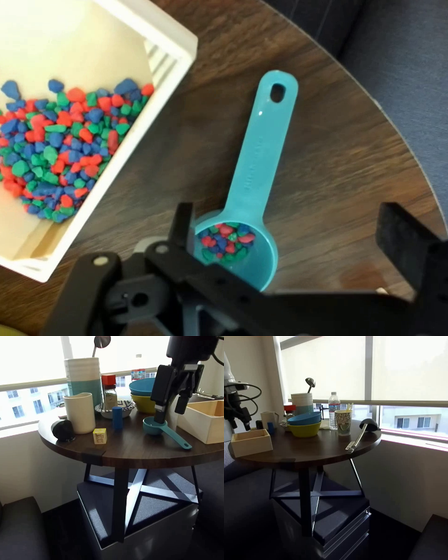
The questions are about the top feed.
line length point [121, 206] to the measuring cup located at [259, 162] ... 9.6 centimeters
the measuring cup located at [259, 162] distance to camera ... 19.6 centimeters
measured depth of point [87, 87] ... 18.5 centimeters
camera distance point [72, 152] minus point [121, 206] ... -4.4 centimeters
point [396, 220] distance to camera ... 14.2 centimeters
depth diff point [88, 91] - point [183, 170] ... -2.8 centimeters
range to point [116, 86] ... 18.1 centimeters
